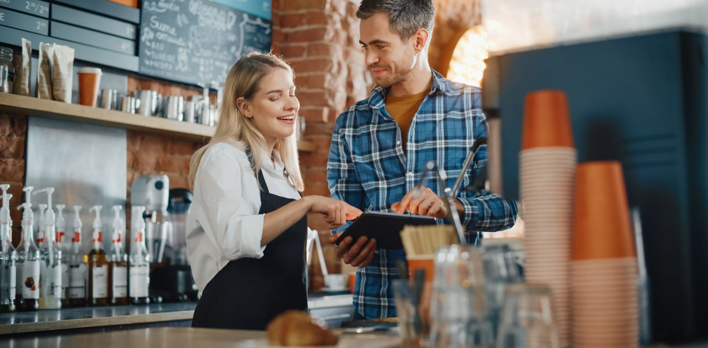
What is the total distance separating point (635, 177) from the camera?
3.05 ft

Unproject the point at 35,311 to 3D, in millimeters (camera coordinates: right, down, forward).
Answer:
(-1107, 477, 2258)

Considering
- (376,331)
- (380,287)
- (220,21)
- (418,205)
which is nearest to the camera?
(376,331)

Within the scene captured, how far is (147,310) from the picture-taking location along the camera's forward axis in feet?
7.67

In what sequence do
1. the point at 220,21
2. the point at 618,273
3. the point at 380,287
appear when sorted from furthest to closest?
the point at 220,21
the point at 380,287
the point at 618,273

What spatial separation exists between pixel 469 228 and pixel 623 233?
1165 millimetres

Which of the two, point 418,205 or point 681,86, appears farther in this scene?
point 418,205

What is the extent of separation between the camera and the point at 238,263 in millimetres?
1764

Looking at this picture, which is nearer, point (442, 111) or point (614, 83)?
point (614, 83)

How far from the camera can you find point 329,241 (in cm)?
173

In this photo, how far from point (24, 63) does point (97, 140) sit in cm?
47

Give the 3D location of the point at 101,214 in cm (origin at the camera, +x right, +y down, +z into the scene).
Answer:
(-107, 17, 274)

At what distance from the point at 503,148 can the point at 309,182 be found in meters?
2.46

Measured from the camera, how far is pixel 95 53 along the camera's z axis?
2.70 m

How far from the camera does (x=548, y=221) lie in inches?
33.8

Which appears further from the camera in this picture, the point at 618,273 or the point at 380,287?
the point at 380,287

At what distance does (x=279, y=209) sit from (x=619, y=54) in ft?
3.19

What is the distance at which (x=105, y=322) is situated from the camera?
211cm

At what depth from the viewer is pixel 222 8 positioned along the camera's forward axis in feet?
10.8

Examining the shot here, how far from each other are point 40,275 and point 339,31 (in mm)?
1964

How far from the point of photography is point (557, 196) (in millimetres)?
858

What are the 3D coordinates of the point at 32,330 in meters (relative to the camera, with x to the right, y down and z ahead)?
(-0.94, 0.46, 1.91)

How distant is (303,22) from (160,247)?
1.45m
